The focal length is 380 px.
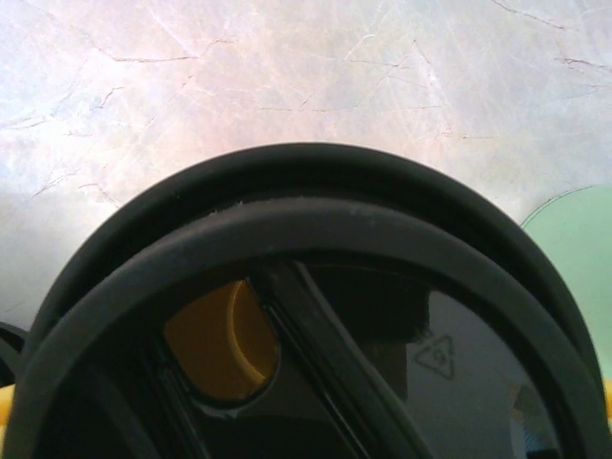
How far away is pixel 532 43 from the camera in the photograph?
173 mm

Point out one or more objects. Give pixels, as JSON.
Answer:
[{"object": "black lid", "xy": [306, 220]}]

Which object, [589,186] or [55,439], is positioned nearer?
[55,439]

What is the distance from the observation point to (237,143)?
16.6 centimetres

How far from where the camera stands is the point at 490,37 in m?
0.172

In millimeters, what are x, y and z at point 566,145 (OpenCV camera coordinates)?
(122, -39, 171)

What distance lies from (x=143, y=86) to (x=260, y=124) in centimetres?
5.5

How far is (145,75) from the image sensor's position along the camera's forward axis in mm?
167

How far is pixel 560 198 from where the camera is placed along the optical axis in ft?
0.555

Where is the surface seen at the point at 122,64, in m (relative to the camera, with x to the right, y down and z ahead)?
(-0.080, -0.074, 0.167)

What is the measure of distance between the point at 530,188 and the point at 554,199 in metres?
0.012

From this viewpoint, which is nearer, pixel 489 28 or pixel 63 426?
pixel 63 426

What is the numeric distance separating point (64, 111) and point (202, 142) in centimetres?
6.3

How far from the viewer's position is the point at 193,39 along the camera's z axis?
0.168 meters

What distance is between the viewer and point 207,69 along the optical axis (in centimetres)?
16.8

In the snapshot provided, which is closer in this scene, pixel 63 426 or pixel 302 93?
pixel 63 426

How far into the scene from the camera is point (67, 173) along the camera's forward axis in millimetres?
163

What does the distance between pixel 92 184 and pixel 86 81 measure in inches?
1.82
